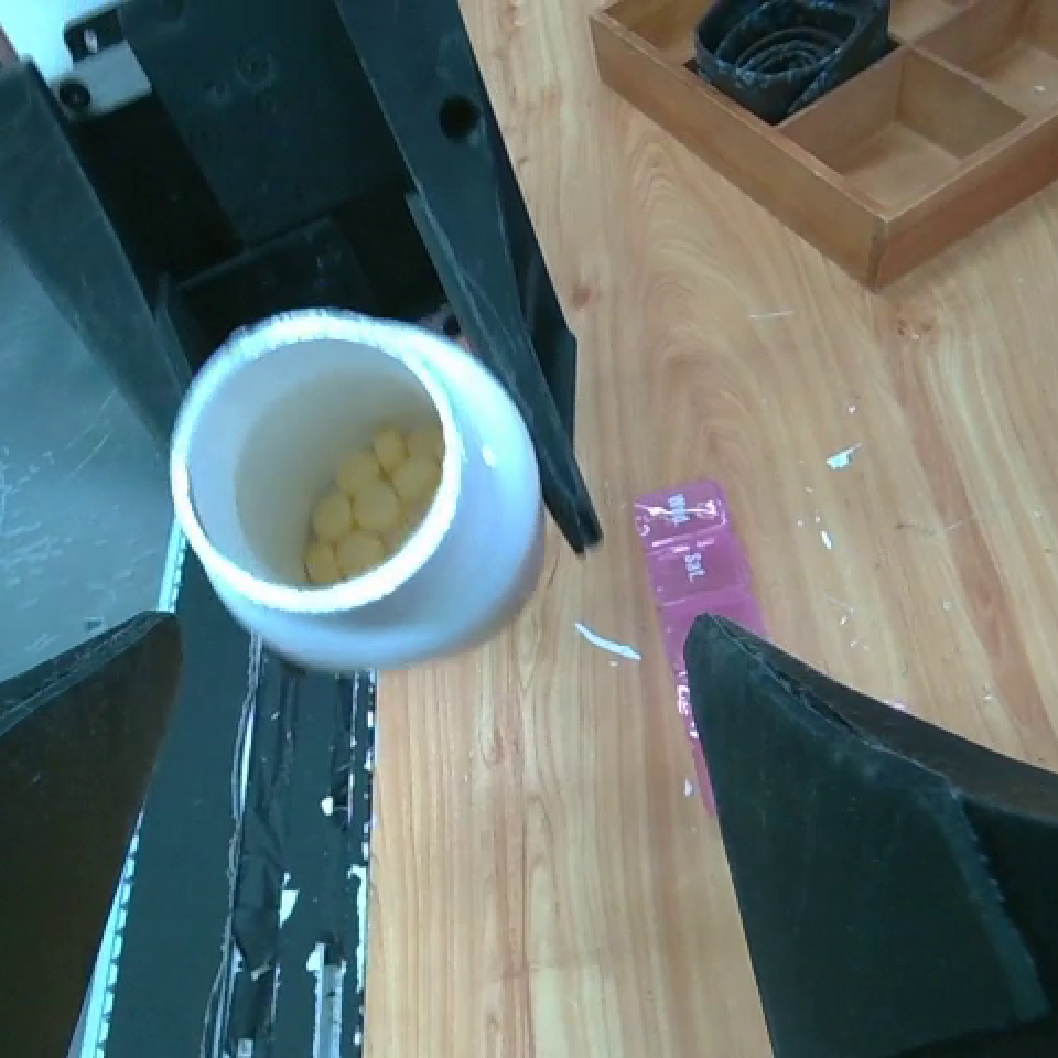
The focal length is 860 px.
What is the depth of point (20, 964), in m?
0.099
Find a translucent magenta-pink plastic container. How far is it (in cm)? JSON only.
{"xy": [697, 563], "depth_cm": 36.5}
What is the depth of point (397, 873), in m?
0.362
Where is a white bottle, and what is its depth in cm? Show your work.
Position in the image: (300, 386)
Edges: (173, 490), (538, 490)
Size in the image = 538 - 173 = 365 px
Physical size ≈ 5.1 cm
Distance from the camera = focal length · physical size / size in the image = 860 · 5.1 / 365 = 12.0 cm
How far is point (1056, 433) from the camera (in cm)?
36.9
